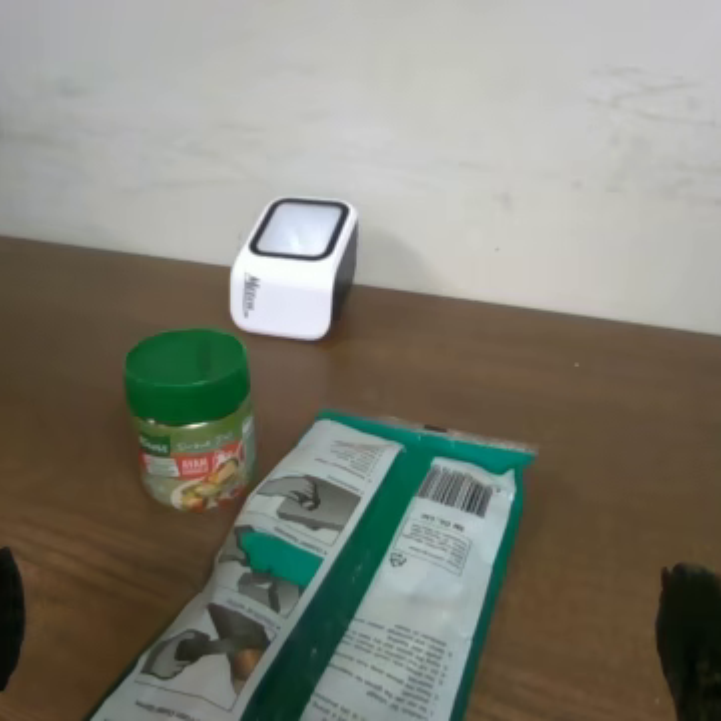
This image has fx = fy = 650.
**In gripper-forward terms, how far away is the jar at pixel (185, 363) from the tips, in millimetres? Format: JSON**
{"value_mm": 236}

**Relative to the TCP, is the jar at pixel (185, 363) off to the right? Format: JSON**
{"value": false}

